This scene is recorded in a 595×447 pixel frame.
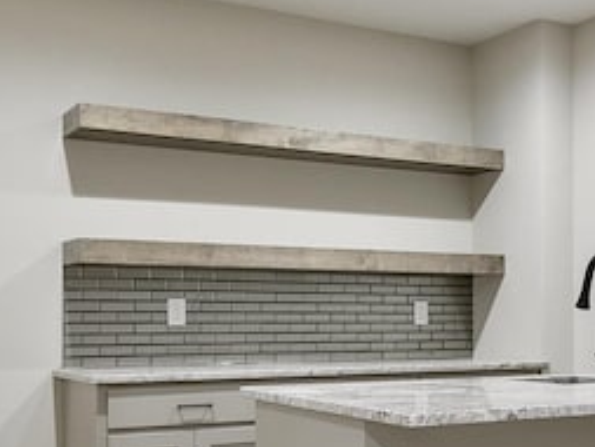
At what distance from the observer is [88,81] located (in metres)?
4.45

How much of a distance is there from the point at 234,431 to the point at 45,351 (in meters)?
0.88

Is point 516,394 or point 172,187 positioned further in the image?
point 172,187

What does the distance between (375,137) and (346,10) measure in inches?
23.4

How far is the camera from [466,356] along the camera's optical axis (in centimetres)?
515

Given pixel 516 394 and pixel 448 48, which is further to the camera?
pixel 448 48

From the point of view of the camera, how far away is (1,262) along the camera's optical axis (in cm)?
424

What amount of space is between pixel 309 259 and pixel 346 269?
191 millimetres

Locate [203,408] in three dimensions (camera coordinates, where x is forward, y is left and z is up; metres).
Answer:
(3.91, 0.35, -0.71)

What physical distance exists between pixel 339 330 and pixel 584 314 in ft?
3.85

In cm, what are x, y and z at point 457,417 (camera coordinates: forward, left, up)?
(210, -34, -42)

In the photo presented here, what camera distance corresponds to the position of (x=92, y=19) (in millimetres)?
4475

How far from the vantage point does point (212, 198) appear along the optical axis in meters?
4.62

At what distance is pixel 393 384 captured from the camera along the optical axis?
2.96 meters

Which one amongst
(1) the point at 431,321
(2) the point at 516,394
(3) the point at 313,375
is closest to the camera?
(2) the point at 516,394

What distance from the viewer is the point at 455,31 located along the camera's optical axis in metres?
5.01

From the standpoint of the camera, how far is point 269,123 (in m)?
4.75

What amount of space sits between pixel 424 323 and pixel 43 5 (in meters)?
2.25

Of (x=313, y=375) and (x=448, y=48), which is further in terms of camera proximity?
(x=448, y=48)

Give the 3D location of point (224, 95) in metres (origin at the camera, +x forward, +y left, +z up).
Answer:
(4.67, 0.31, 0.57)

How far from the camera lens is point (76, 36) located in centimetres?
444

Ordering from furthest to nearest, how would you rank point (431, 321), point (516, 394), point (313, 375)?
point (431, 321) → point (313, 375) → point (516, 394)

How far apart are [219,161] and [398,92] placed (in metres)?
1.01
